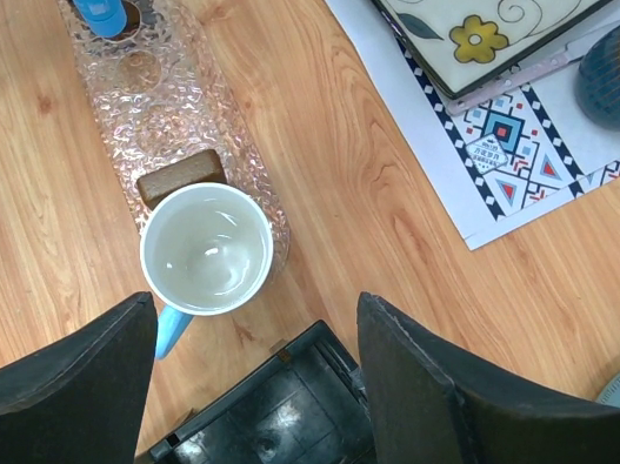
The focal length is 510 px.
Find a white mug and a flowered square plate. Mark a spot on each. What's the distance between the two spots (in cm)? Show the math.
White mug: pixel (208, 234), depth ≈ 35.9 cm
Flowered square plate: pixel (475, 17), depth ≈ 43.5 cm
Gap across the image ≈ 29.5 cm
Depth gap = 43.5 - 35.9 = 7.6 cm
Straight-line distance = √(gap across the image² + depth gap²) = √(29.5² + 7.6²) = 30.5 cm
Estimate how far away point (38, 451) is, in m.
0.070
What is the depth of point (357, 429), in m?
0.393
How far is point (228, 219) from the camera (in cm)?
34.3
